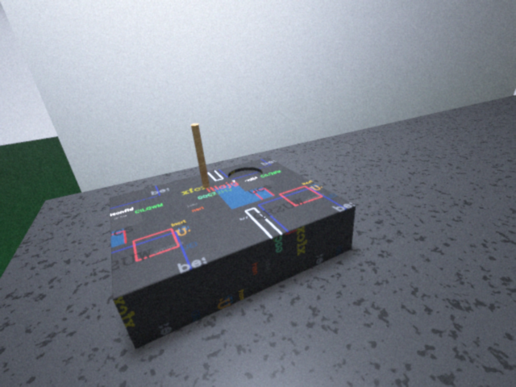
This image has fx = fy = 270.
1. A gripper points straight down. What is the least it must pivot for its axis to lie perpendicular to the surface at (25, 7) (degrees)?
90
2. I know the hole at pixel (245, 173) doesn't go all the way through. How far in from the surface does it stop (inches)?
0.2
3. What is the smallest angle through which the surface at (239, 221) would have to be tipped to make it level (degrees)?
0
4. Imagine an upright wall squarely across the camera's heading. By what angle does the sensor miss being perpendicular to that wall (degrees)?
63
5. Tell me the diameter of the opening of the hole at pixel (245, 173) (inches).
1.7
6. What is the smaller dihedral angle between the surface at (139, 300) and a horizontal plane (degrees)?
90
